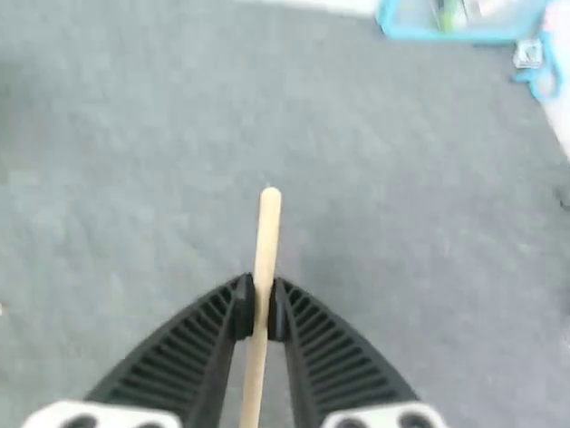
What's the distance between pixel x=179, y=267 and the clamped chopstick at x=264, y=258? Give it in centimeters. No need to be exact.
That's roughly 19 centimeters.
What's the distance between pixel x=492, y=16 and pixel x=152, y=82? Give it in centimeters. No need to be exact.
That's roughly 39 centimeters.
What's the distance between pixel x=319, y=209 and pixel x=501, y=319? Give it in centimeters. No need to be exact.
That's roughly 18 centimeters.
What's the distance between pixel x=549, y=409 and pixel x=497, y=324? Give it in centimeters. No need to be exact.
That's roughly 7 centimeters.
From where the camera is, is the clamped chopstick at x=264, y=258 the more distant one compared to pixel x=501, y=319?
No.
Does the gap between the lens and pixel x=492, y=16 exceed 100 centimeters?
No.
